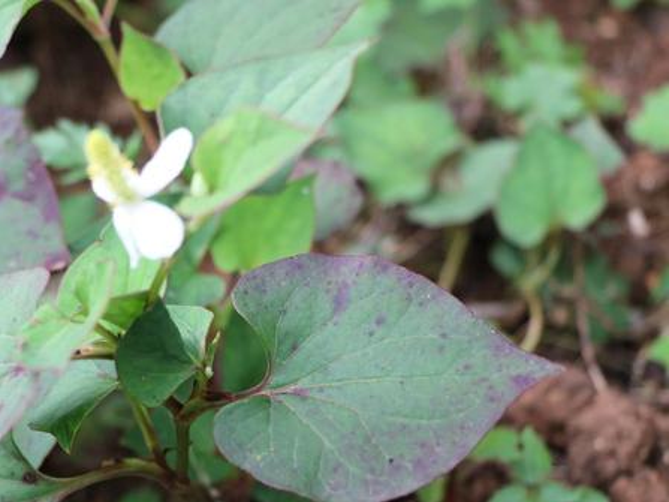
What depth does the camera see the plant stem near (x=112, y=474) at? Approximately 0.32 meters
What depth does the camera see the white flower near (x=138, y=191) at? Approximately 0.29 meters
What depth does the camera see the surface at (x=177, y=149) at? Approximately 0.29 meters
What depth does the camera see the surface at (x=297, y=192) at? Approximately 0.38 meters
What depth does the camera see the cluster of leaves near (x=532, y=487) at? Approximately 0.37 meters
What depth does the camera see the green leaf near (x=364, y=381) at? Approximately 0.30 meters
